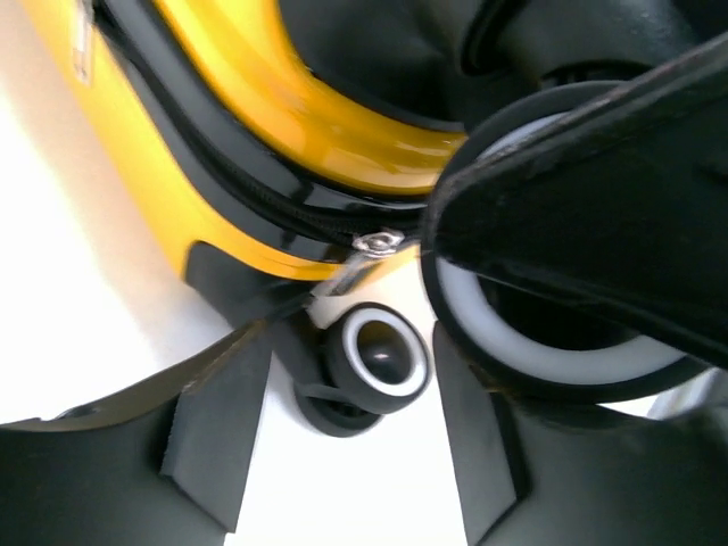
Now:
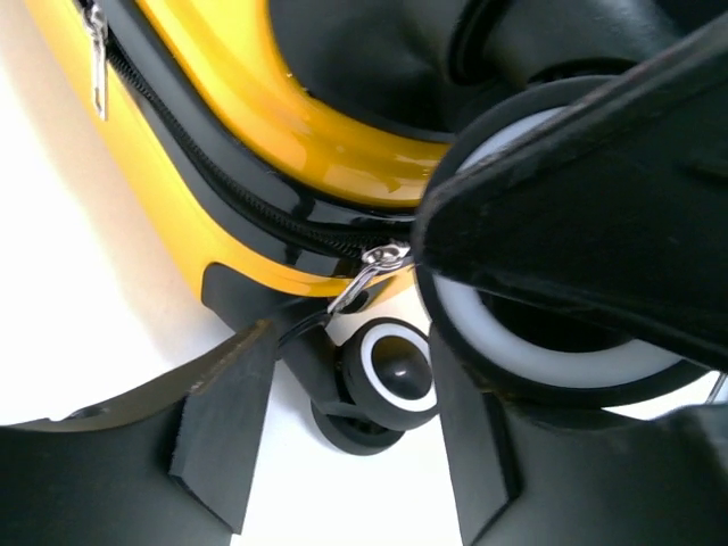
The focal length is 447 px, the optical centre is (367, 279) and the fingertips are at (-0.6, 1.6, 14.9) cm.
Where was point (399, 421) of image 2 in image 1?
[380, 405]
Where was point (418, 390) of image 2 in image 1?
[398, 374]
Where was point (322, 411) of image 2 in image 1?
[303, 393]
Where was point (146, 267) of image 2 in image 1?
[123, 241]
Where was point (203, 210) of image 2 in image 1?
[192, 186]
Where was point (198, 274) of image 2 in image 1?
[181, 252]
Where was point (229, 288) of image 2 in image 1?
[213, 267]
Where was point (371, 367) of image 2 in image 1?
[355, 352]
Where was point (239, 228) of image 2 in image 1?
[229, 207]
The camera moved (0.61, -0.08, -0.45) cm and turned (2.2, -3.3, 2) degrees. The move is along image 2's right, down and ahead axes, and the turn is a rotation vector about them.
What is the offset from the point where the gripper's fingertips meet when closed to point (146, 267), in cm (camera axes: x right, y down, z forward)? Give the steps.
Same point in image 1: (123, 241)
Lens distortion: small
With the camera's turn undone = (123, 241) rotated by (-2.2, 3.3, -2) degrees = (155, 267)
Disparity in x = 155 - 146 = 9 px, too small to triangulate
Estimated depth ≈ 22.6 cm
Right of the camera = (x - centre x) · depth / focal length = (146 - 367) · 22.6 / 447 = -11.2 cm
Down from the camera = (y - centre y) · depth / focal length = (267 - 279) · 22.6 / 447 = -0.6 cm
Offset = (right, down, depth) - fingertips = (-11.2, -0.6, 22.6) - (-0.6, 1.6, 14.9) = (-10.6, -2.2, 7.7) cm
Between the fingers? no
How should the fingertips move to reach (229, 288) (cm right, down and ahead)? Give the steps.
Same point in image 1: (213, 267)
Lens distortion: small
With the camera's turn undone = (213, 267) rotated by (-2.2, 3.3, -2) degrees = (241, 289)
Disparity in x = 241 - 229 = 12 px
Pixels from centre = 241 - 367 = -126 px
Depth = (focal length · move right - pixels from centre · move ahead) / disparity = (447 · 0.61 - (-126) · (-0.45)) / 12 = (272.67 - 56.7) / 12 = 215.97 / 12 = 18.0 cm
Right of the camera = (x - centre x) · depth / focal length = (229 - 367) · 18.0 / 447 = -5.6 cm
Down from the camera = (y - centre y) · depth / focal length = (288 - 279) · 18.0 / 447 = 0.4 cm
Offset = (right, down, depth) - fingertips = (-5.6, 0.4, 18.0) - (-0.6, 1.6, 14.9) = (-5.0, -1.2, 3.1) cm
Between the fingers? no
